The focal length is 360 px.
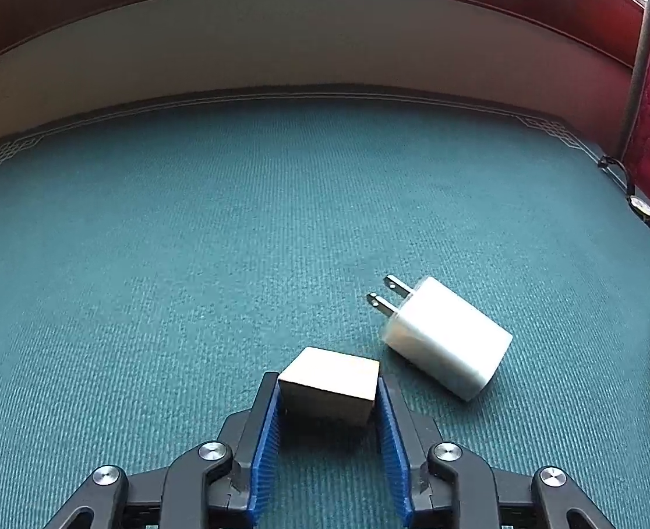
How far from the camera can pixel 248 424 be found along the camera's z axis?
0.291 ft

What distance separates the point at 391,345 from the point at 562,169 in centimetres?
27.6

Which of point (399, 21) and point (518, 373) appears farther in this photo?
point (399, 21)

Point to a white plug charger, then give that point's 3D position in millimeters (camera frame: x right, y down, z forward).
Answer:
(443, 338), at (43, 26, 122)

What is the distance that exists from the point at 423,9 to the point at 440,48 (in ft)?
0.166

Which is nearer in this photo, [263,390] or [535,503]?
[535,503]

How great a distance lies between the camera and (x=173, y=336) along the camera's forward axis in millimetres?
141

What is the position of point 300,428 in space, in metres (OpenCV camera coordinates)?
(-0.009, 0.058, 0.118)

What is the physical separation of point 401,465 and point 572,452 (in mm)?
97

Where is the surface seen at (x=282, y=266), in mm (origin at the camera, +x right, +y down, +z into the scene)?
(-20, 1, 172)

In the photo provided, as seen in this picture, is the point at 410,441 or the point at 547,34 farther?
the point at 547,34

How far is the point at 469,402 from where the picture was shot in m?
0.127

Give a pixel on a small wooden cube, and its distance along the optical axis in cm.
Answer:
(330,386), 10.7 cm

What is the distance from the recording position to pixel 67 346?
13.2 centimetres

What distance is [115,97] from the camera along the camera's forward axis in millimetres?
322

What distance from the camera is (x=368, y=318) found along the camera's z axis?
15.4 cm

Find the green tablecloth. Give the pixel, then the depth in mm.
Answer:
(152,273), 165 mm

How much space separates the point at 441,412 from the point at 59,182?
302mm

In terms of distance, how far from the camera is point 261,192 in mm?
213

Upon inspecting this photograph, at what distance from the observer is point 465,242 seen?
0.193 m
